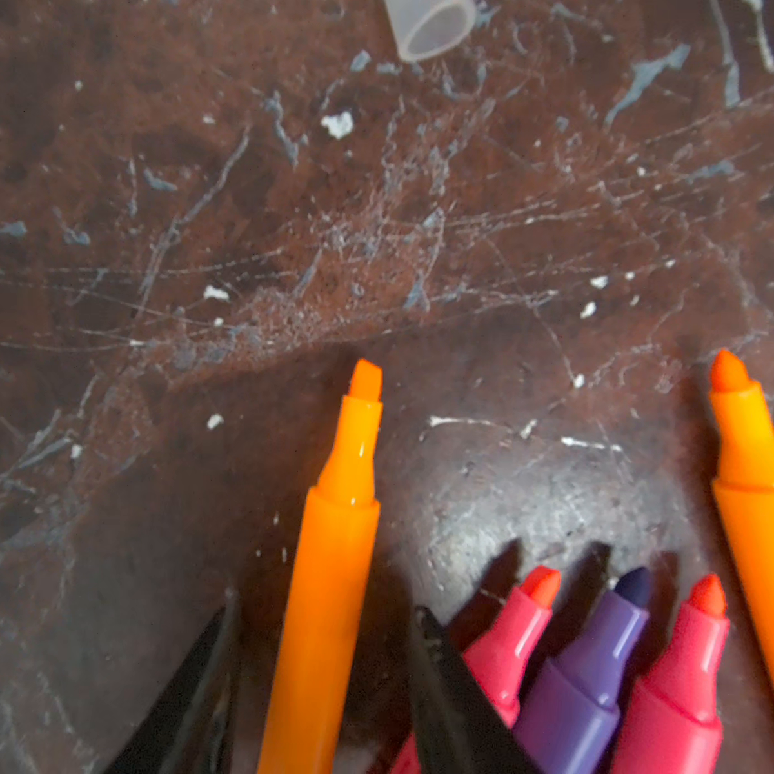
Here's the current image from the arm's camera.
Figure out if the end effector must move up or down in its own image frame to point at the orange pen at <341, 506>. Use a full sentence.
In the wrist camera frame, the gripper points at the orange pen at <341, 506> by going up.

How distant is the purple pen at <569, 718> from the gripper fingertips? No need to be exact. Use a full sentence.
The straight-line distance between the gripper tips and the purple pen at <569, 718> is 5 cm.

Camera distance of the orange pen at <341, 506>? No need to be exact. Use a full sentence.
The picture puts the orange pen at <341, 506> at a depth of 8 cm.

